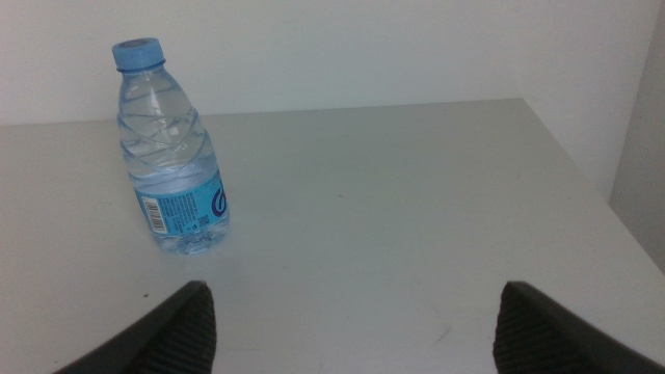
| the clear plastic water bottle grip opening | 6.2cm |
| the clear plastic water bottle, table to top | 16.4cm |
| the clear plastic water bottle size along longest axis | 16.7cm |
